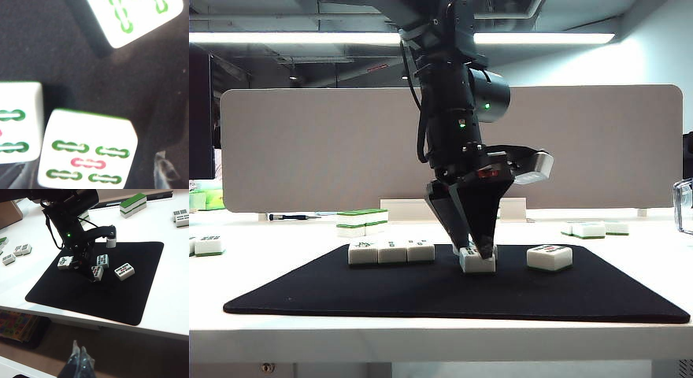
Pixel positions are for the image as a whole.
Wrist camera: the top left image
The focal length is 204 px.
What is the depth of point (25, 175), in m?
0.09
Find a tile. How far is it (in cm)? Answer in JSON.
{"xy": [86, 152], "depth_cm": 10.2}
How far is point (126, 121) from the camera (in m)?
0.11
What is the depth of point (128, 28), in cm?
8.8
